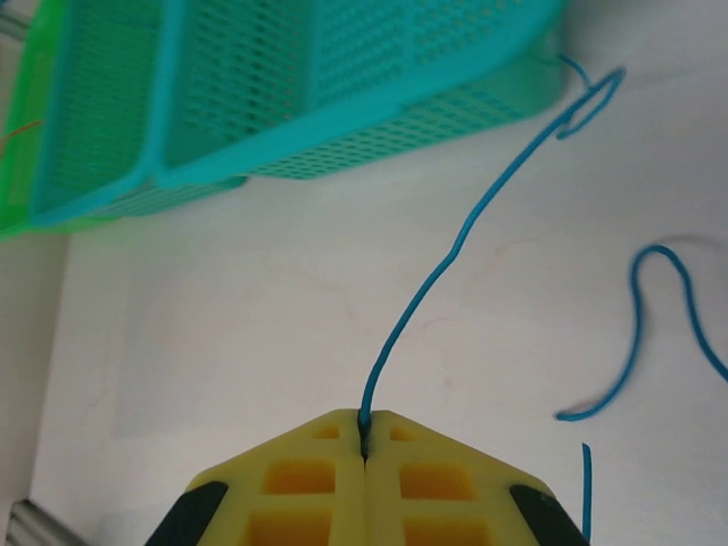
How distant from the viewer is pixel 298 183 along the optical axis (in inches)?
13.88

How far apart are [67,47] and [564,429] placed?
0.59 metres

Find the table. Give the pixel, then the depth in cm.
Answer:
(228, 319), 38.5 cm

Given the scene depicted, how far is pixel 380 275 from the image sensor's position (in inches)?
11.23

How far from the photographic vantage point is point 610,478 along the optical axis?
0.19 m

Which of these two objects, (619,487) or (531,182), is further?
(531,182)

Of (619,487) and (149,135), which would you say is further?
(149,135)

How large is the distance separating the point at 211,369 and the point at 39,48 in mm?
620

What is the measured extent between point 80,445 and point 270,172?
470 millimetres

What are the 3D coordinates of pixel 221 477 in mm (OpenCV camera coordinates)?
(-21, 30, 65)

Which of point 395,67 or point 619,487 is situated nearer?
point 619,487

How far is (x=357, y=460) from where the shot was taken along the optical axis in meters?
0.07

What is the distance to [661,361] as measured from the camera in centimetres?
18.4

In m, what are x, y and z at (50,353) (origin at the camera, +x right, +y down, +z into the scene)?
(-0.490, 0.126, 0.697)

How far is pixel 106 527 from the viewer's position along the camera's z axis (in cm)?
46.6

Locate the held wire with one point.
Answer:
[448, 261]

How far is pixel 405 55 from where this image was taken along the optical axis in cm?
29.7

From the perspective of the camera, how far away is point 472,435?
230mm

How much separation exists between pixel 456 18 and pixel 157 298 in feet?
1.27
